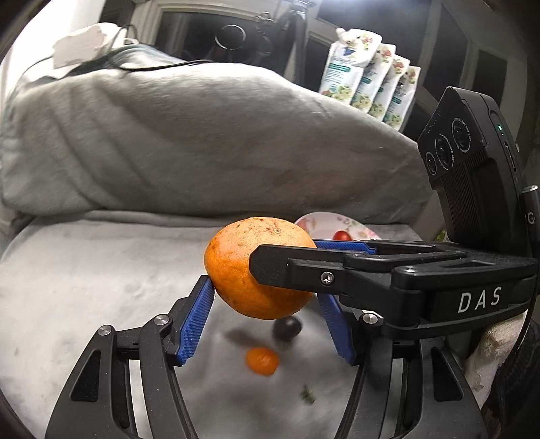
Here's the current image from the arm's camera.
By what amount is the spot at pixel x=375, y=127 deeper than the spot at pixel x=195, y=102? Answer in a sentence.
The spot at pixel x=375, y=127 sits deeper in the scene than the spot at pixel x=195, y=102, by 8.3 cm.

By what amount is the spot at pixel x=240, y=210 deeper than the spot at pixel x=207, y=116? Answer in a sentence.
The spot at pixel x=240, y=210 sits deeper in the scene than the spot at pixel x=207, y=116, by 10.0 cm.

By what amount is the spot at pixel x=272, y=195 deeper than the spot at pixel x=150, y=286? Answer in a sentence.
The spot at pixel x=272, y=195 sits deeper in the scene than the spot at pixel x=150, y=286, by 8.2 cm.

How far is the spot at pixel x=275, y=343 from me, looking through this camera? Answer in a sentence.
From the lens, the spot at pixel x=275, y=343 is about 17.3 cm away.

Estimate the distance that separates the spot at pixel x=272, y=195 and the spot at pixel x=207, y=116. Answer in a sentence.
From the spot at pixel x=272, y=195 to the spot at pixel x=207, y=116 it is 12.8 cm.

